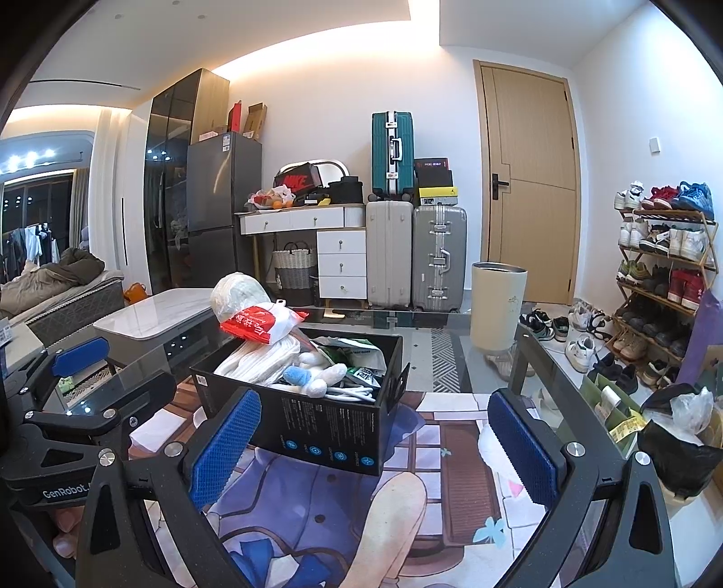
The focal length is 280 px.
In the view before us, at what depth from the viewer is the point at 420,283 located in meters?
1.75

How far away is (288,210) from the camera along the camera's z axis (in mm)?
1753

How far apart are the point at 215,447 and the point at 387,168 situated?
5.913 ft

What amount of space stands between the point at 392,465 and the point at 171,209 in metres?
2.80

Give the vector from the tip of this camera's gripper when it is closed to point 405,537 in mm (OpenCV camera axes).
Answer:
(19, 111, 9)

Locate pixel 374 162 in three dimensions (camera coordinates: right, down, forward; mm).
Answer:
(-5, -963, 1598)

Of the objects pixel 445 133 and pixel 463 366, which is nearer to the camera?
pixel 463 366

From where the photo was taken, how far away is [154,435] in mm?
200

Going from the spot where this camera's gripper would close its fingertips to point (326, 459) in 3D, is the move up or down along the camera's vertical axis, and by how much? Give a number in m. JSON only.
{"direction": "down", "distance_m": 0.079}

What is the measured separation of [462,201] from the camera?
1.96 meters

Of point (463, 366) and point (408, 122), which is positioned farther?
point (408, 122)

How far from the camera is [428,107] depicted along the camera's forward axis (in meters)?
1.74

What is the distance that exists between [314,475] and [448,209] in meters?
1.65

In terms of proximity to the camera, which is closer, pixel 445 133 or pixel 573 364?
pixel 573 364

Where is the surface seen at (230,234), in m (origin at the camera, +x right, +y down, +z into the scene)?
(-1.084, -0.589, 1.825)

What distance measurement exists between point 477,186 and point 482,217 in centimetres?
25.7

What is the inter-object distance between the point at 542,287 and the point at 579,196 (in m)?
0.89

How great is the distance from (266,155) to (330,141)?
2.039 feet

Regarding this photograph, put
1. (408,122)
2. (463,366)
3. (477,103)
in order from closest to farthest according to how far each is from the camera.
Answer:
(463,366)
(408,122)
(477,103)

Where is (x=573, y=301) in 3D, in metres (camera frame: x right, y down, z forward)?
(1.750, -0.098, 2.002)

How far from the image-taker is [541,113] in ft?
5.11

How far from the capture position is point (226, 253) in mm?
1880

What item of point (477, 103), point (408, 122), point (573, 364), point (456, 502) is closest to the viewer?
point (456, 502)

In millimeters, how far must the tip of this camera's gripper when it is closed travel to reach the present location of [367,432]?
66

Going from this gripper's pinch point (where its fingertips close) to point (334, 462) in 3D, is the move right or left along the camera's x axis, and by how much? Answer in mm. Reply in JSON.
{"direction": "left", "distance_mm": 33}

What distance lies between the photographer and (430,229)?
162.3 cm

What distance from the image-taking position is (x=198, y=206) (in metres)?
1.78
